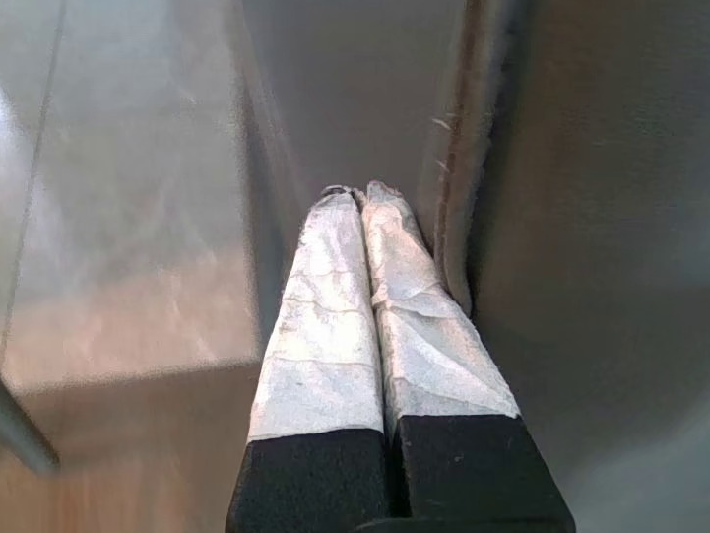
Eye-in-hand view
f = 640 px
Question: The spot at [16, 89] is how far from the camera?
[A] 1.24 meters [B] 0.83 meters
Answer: A

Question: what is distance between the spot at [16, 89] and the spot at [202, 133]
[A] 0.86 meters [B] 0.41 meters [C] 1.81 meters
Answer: B

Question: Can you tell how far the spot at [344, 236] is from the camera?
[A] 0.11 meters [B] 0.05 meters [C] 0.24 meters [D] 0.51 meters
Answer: A

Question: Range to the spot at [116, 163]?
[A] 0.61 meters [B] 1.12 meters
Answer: B

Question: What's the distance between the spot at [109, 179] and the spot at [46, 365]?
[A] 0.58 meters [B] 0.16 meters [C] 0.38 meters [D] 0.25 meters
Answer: C

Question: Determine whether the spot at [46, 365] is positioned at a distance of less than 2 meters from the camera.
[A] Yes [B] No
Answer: A

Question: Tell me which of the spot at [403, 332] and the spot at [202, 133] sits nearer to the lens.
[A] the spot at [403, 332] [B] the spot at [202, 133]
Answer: A

